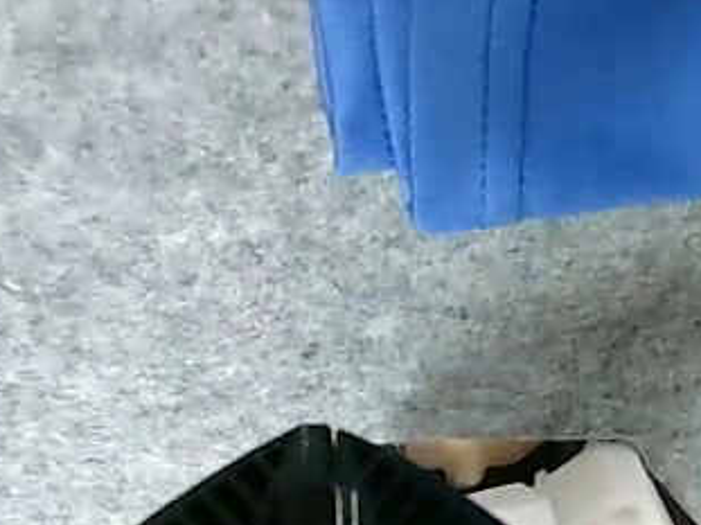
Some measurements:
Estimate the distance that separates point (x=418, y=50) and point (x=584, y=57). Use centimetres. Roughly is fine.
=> 2 cm
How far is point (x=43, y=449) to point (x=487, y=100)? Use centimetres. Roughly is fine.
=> 12 cm
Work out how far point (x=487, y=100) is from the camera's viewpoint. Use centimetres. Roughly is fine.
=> 14 cm
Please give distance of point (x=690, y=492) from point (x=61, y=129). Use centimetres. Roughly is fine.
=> 16 cm
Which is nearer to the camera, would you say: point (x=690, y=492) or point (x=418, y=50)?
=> Point (x=418, y=50)
